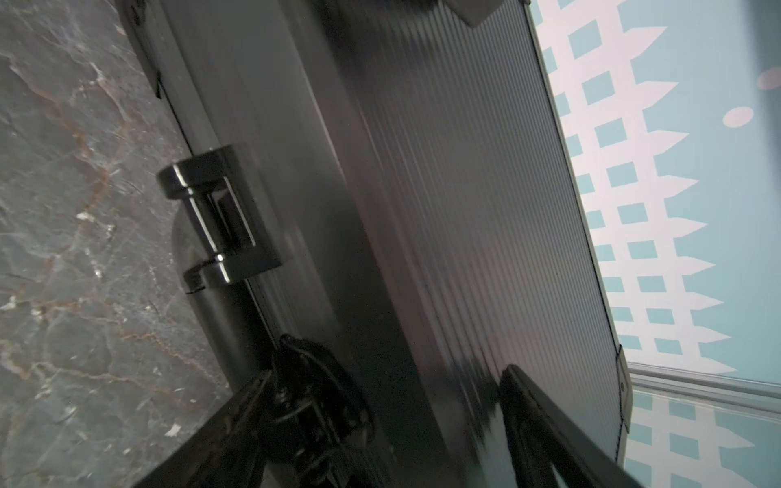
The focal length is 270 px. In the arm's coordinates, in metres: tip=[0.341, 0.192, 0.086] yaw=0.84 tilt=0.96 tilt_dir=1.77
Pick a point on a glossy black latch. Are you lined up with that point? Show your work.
Glossy black latch: at (204, 181)
Spot straight below the gripper: (385, 392)
Offset right in the picture ≈ -0.061 m
Offset up in the picture ≈ 0.058 m
Picture right, in the arm's axes = (cos(yaw), sin(yaw)) = (cos(0.84), sin(0.84)) = (0.667, 0.745)
Picture up, in the arm's axes = (-sin(yaw), cos(yaw)) = (-0.745, 0.667)
Move = offset right × picture right + offset up × picture up = -0.061 × (0.667, 0.745) + 0.058 × (-0.745, 0.667) = (-0.084, -0.007) m
Goal = tip + move = (0.341, 0.192) + (-0.084, -0.007) = (0.257, 0.185) m
Distance to move = √((-0.084)² + (-0.007)²) = 0.084 m
Lined up (within 0.02 m)? 0.084 ≥ 0.02, so no
